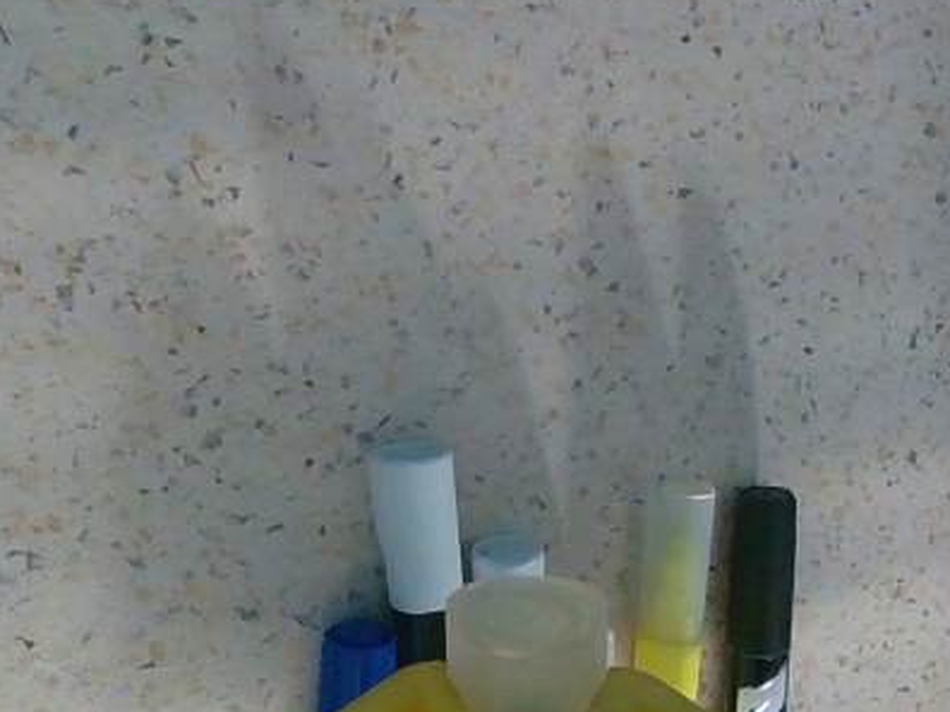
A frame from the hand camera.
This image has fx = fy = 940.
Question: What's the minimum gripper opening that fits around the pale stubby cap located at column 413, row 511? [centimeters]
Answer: 1.6 centimeters

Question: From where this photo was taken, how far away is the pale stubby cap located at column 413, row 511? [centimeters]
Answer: 17.8 centimeters

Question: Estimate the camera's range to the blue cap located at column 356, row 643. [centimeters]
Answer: 17.9 centimeters

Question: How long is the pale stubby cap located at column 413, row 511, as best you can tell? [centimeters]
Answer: 3.3 centimeters

